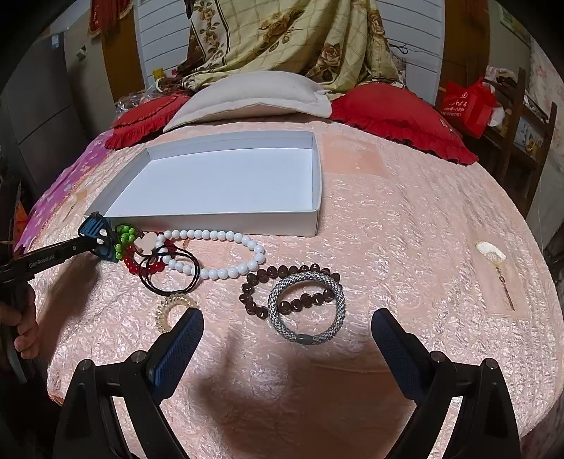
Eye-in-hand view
**Question:** Which has more distance from the camera: point (289, 121) or point (367, 314)?
**Answer:** Point (289, 121).

**Question:** Of point (275, 431) and point (212, 317), is the latter farther from the camera? True or false?
**Answer:** True.

**Question:** I'd like the distance from the camera to point (385, 296). I need it in m.
**Answer:** 0.174 metres.

**Question:** Is point (404, 348) less than 0.1 metres out from the lens? True or false?
**Answer:** True.

